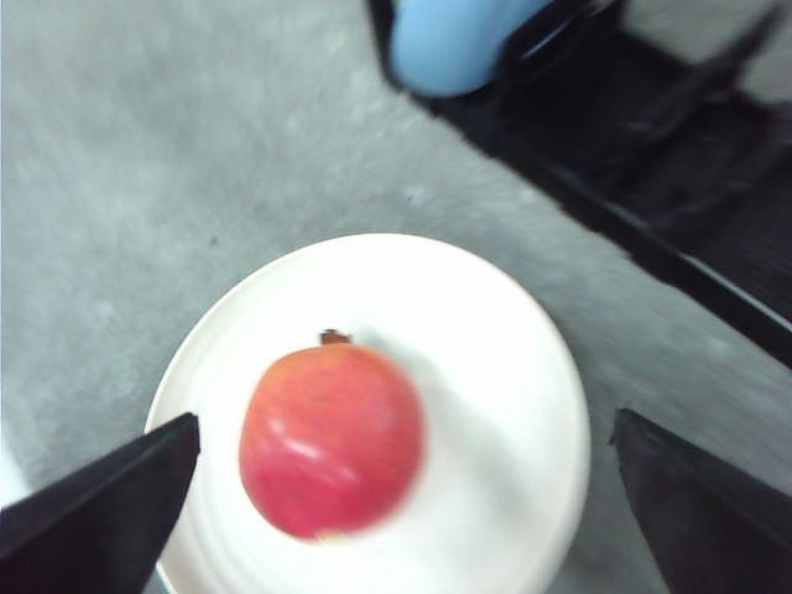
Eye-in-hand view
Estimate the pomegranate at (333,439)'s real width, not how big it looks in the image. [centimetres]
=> 7.2 centimetres
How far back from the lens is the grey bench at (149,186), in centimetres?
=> 36.8 centimetres
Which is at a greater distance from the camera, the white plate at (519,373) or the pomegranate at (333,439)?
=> the white plate
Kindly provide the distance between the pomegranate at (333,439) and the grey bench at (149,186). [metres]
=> 0.249 metres
